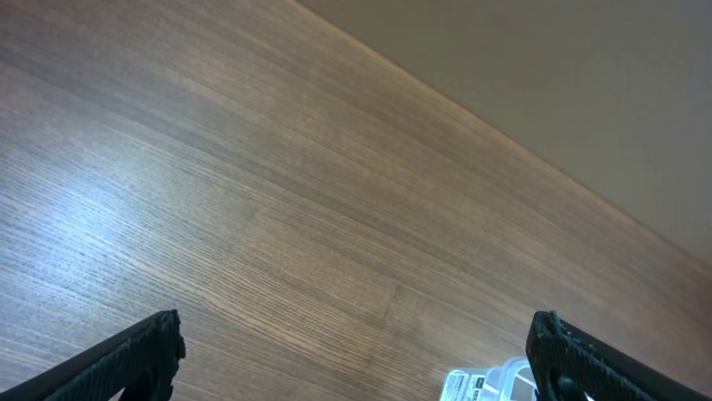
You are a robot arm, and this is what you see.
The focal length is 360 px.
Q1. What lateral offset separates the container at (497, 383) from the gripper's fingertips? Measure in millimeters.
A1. right: 112

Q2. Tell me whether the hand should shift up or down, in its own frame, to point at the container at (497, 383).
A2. down

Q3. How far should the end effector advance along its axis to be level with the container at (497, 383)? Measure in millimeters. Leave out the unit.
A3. 120

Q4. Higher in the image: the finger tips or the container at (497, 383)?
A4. the finger tips

